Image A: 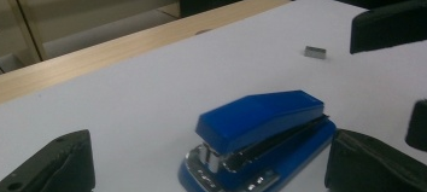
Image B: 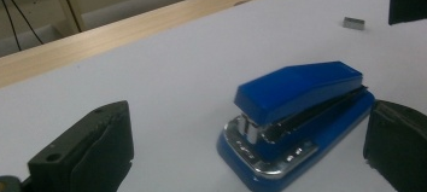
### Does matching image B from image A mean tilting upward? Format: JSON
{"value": "no"}

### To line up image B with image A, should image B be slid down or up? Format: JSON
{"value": "down"}

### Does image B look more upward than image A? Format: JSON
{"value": "no"}

